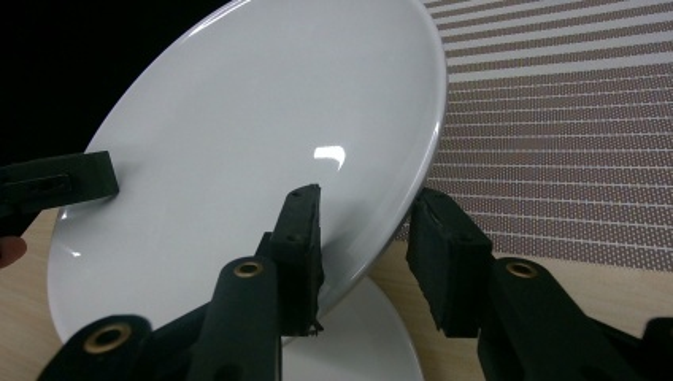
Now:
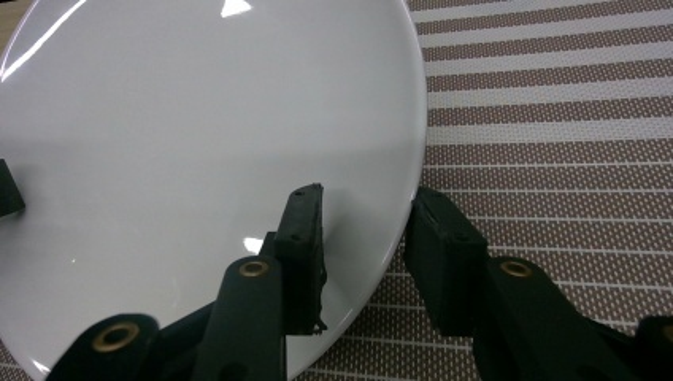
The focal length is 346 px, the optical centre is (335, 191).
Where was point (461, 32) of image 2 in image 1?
[524, 18]
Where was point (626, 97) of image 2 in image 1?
[630, 45]
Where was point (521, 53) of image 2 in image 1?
[564, 26]
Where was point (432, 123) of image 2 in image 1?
[499, 67]
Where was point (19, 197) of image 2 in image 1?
moved
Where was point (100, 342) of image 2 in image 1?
on the gripper
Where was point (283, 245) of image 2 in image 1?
on the gripper
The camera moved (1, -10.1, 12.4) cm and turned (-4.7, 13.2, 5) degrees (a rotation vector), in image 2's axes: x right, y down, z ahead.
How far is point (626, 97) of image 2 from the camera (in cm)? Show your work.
In image 1: (630, 45)
Lens distortion: small
Without the rotation = (630, 45) rotated by (4.7, -13.2, -5) degrees = (508, 15)
Shift in x = 508 − 626 = -118 px
Pixels from centre = 508 − 335 = 173 px
Depth = (focal length × move right − pixels from centre × move ahead) / shift = (346 × 1 − 173 × 12.4) / (-118) = (346 − 2145.2) / (-118) = -1799.2 / (-118) = 15.2 cm
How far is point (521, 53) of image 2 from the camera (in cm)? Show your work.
In image 1: (564, 26)
Lens distortion: small
Without the rotation = (564, 26) rotated by (4.7, -13.2, -5) degrees = (455, -5)
Shift in x = 455 − 521 = -66 px
Pixels from centre = 455 − 335 = 120 px
Depth = (focal length × move right − pixels from centre × move ahead) / shift = (346 × 1 − 120 × 12.4) / (-66) = (346 − 1488) / (-66) = -1142 / (-66) = 17.3 cm
